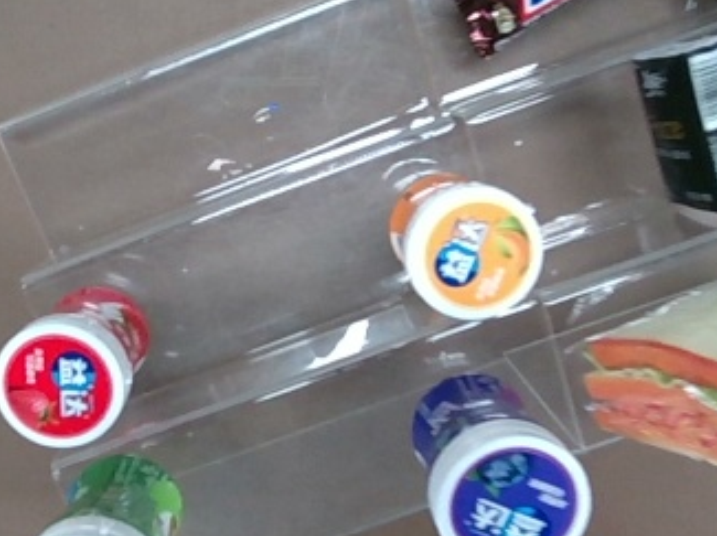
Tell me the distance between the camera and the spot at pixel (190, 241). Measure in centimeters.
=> approx. 50.6 cm
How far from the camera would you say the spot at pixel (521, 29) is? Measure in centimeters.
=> approx. 46.2 cm
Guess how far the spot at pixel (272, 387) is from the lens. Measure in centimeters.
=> approx. 37.5 cm
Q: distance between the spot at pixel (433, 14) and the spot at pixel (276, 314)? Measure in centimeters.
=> approx. 19.6 cm
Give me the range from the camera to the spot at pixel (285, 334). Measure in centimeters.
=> approx. 51.8 cm
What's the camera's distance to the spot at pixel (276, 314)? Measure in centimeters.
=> approx. 51.6 cm
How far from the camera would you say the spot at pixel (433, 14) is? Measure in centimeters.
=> approx. 49.3 cm
